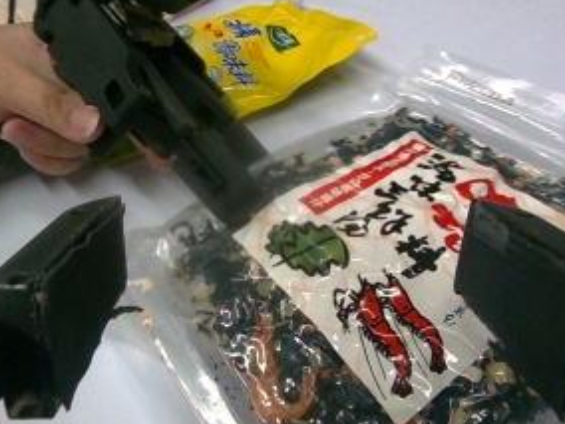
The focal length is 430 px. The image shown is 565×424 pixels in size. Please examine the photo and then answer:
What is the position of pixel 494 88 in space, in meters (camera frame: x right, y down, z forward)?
(0.135, -0.079, 0.285)

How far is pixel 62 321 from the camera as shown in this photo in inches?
2.61

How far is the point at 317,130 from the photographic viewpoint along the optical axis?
27.2 cm

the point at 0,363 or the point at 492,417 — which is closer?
the point at 0,363

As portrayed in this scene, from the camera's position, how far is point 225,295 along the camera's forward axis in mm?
165

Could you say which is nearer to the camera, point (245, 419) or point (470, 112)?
point (245, 419)

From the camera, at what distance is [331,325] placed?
154mm

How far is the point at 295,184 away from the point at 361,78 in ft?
0.45

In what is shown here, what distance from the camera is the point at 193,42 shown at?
314 millimetres

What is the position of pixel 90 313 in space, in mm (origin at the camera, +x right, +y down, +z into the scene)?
(-34, 18, 75)

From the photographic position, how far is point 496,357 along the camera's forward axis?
15.0cm

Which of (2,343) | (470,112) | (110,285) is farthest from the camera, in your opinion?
(470,112)

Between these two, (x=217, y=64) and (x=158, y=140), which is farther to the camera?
(x=217, y=64)

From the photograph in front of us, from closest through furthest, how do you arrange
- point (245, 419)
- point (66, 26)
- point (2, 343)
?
point (2, 343)
point (245, 419)
point (66, 26)

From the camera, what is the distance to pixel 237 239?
183 millimetres

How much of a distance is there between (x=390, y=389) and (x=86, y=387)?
4.93 inches

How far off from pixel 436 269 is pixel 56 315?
140mm

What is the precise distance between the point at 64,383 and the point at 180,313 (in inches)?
3.82

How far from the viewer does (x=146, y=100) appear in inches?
6.36

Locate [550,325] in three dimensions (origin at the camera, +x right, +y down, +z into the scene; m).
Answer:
(0.044, 0.019, 0.075)

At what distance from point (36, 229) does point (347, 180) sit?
0.18 meters

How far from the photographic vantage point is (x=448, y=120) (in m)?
0.26

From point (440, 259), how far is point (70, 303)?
14.1 centimetres
